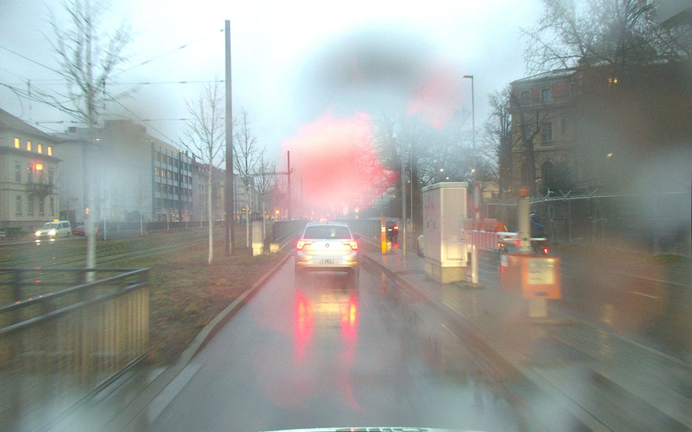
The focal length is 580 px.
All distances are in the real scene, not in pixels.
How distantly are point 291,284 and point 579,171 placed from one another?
1052cm

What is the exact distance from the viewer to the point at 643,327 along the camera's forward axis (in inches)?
152

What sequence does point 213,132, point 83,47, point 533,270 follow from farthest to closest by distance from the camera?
1. point 213,132
2. point 83,47
3. point 533,270

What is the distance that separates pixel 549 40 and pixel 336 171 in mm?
10195

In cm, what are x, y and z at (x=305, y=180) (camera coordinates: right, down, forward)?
(-114, -76, 1427)

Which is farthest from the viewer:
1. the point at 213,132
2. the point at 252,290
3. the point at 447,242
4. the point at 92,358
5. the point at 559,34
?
the point at 213,132

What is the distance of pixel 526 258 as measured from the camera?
25.6 feet

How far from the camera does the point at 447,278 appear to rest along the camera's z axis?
12.8 m

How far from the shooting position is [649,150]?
3889 millimetres

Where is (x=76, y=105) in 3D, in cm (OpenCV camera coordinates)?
(-438, -163, 926)

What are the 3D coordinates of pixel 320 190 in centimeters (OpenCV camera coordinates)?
(-75, -51, 1423)

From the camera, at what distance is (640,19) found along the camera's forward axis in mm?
4137

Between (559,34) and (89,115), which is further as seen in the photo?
(89,115)

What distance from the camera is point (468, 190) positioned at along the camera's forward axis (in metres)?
12.8

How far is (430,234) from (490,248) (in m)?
3.84

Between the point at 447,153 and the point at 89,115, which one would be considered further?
the point at 447,153

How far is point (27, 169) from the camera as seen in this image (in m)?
73.2

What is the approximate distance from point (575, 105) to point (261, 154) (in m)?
26.0

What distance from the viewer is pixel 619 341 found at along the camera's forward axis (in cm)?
416

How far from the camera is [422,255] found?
12.9 m

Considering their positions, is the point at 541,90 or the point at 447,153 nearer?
the point at 541,90

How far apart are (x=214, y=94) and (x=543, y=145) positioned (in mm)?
16476

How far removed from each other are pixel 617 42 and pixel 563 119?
66 centimetres
